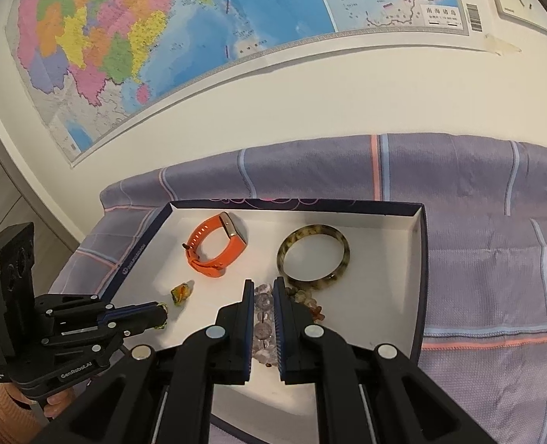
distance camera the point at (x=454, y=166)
Approx. 18.6 cm
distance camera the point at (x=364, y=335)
Approx. 13.9 cm
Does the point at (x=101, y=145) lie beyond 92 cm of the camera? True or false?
False
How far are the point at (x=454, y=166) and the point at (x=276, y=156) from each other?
Approx. 20.2 cm
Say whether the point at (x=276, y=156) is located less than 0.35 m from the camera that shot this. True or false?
True
